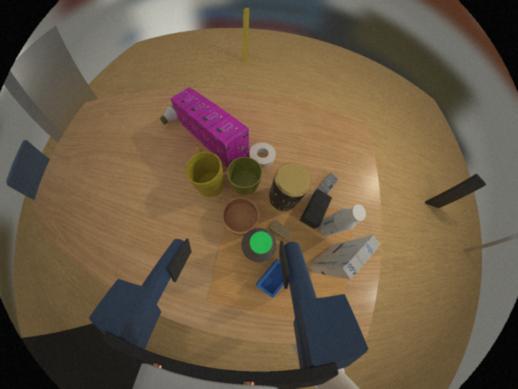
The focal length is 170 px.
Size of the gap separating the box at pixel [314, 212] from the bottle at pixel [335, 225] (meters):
0.005 meters
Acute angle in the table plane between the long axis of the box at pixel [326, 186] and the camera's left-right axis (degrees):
47 degrees
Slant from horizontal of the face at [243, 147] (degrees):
90 degrees
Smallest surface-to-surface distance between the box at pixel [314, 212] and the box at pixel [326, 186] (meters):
0.008 meters
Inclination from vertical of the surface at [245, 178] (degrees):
90 degrees
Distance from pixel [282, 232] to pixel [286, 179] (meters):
0.133 meters
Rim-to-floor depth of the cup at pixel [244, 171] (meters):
0.056 meters
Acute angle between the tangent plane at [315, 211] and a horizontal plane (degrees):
0 degrees
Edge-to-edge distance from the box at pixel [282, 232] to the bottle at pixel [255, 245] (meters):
0.025 meters
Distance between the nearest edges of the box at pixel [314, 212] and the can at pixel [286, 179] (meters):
0.025 meters
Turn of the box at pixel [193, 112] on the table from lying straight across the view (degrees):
44 degrees
